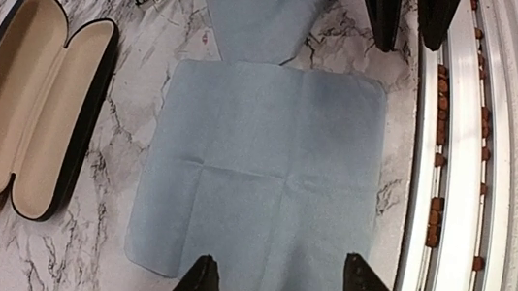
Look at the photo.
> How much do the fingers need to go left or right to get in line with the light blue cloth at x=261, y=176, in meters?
left by 0.010 meters
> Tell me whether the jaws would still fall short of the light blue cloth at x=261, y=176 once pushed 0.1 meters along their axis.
no
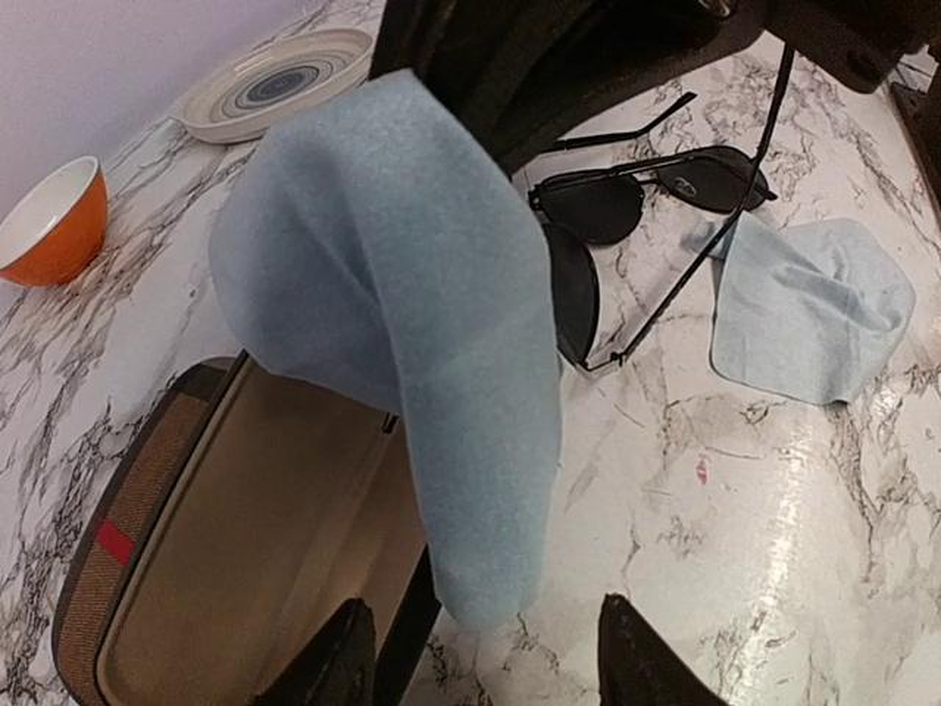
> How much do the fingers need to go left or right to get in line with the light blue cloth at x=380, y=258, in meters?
left by 0.014 meters
